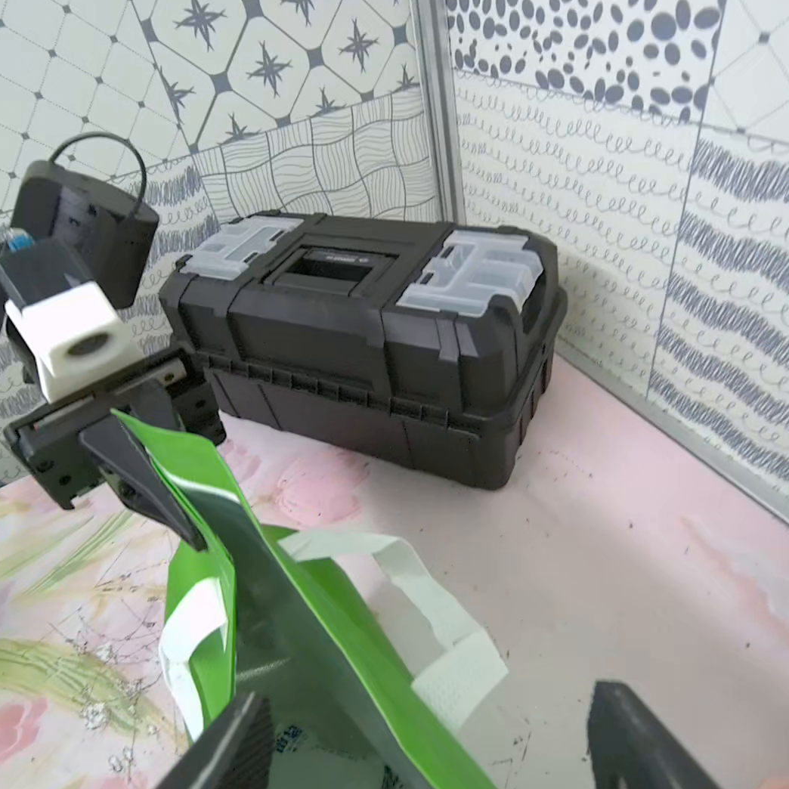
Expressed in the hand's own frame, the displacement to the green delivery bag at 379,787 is 1.3 inches left, 10.7 inches down and 5.6 inches forward.
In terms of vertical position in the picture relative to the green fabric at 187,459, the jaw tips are further down.
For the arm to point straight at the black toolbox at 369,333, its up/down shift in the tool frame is 1.7 inches down.
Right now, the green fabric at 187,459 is 6.8 inches from the gripper tips.
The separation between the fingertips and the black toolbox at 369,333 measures 14.5 inches.
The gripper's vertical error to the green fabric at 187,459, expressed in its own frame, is 1.1 inches down.
